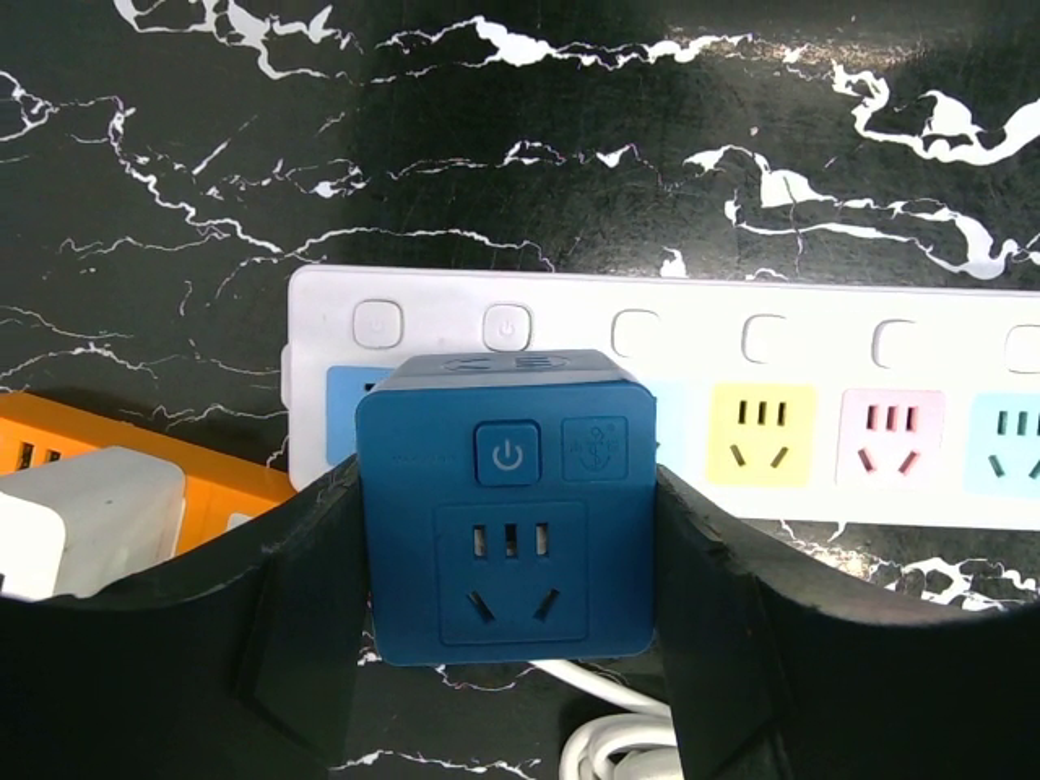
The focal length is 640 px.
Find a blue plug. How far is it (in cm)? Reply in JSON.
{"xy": [507, 467], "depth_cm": 12.4}
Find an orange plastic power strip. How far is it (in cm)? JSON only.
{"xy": [229, 491], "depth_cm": 21.4}
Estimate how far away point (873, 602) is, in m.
0.071
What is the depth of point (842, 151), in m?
0.224
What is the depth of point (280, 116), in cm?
22.9
